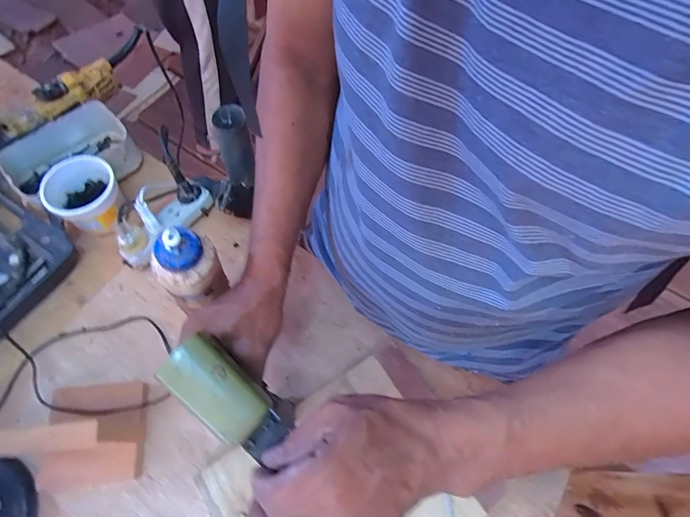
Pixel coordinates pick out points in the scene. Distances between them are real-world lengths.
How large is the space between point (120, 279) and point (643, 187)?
55.7 cm

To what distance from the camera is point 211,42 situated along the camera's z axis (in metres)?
1.08

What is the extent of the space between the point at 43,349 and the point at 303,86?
44.9cm

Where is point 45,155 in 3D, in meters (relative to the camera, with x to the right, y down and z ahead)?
(-0.466, -0.161, 0.581)

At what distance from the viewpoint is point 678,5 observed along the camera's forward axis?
0.482 ft

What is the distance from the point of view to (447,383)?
1.659 ft

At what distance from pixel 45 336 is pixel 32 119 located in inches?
13.30

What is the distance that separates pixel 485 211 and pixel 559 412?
0.440 ft

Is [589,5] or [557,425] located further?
[557,425]

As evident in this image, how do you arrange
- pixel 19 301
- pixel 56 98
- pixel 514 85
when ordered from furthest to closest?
pixel 56 98 > pixel 19 301 > pixel 514 85

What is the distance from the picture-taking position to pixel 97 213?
1.649 ft

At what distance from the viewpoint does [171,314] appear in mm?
493

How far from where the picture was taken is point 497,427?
25.6cm

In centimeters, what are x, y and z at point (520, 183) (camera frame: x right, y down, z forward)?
(8.7, -3.8, 20.7)

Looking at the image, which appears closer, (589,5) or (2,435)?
(589,5)

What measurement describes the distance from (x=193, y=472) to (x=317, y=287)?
0.27 meters

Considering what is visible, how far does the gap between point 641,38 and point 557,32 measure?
0.03 meters

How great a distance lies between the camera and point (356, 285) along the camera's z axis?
15.70 inches

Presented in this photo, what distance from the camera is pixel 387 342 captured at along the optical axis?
51.8 cm

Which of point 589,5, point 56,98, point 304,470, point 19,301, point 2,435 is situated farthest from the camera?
point 56,98

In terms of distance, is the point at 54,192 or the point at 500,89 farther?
the point at 54,192

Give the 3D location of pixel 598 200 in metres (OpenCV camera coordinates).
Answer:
(0.114, -0.027, 0.191)

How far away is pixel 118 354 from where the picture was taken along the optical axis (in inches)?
18.64
